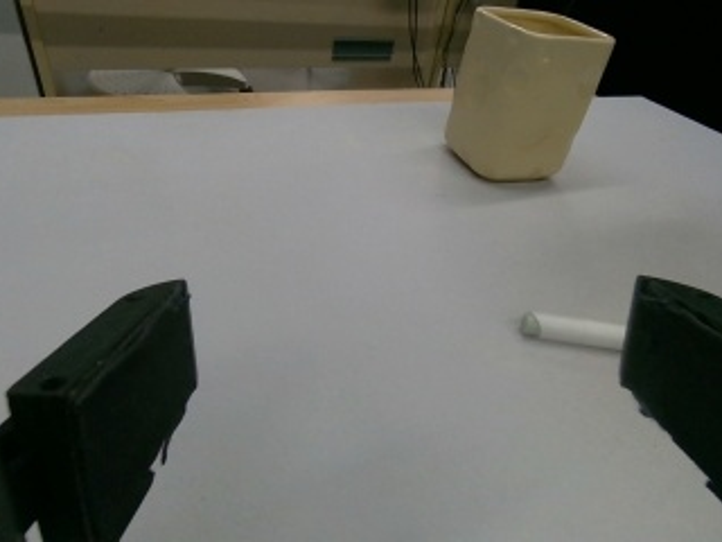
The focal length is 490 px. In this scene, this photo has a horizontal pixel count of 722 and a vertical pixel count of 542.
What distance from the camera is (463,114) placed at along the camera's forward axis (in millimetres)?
375

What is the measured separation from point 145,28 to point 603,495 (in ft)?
4.809

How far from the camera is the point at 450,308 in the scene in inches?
10.06

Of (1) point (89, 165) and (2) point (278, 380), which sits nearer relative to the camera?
(2) point (278, 380)

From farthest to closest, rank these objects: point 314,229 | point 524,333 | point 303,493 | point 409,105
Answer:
1. point 409,105
2. point 314,229
3. point 524,333
4. point 303,493

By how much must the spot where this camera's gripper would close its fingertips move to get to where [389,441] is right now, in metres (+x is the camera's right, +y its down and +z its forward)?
(0.002, 0.059, 0.075)

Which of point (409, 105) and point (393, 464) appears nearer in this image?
point (393, 464)

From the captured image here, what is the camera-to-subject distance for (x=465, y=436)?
195 millimetres

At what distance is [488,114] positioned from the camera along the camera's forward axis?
1.144 feet

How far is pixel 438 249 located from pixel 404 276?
1.47 inches

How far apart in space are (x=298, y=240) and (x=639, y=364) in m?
0.217

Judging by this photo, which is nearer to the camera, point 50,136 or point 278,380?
point 278,380

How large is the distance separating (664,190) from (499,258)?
8.69 inches

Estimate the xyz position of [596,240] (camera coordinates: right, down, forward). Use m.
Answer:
(0.161, -0.021, 0.335)

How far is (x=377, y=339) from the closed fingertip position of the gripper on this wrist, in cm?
12.0

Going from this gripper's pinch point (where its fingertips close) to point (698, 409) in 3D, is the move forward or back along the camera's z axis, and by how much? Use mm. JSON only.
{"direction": "back", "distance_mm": 37}

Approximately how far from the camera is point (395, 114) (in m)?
0.473

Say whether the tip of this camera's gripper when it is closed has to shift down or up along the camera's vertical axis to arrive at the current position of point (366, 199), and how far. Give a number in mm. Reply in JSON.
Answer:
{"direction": "up", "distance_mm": 55}

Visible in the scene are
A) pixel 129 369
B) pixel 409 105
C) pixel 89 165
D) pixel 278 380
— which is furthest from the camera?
pixel 409 105

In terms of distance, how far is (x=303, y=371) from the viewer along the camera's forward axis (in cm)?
20.9

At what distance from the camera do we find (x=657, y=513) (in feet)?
0.592

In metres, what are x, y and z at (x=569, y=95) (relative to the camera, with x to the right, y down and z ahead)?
(0.145, -0.122, 0.341)

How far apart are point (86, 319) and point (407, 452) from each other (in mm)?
150

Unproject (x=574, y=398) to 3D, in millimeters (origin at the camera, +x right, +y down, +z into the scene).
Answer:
(95, 57, 219)

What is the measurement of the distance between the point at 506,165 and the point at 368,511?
277 millimetres

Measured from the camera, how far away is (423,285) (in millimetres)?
267

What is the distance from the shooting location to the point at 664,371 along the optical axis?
8.2cm
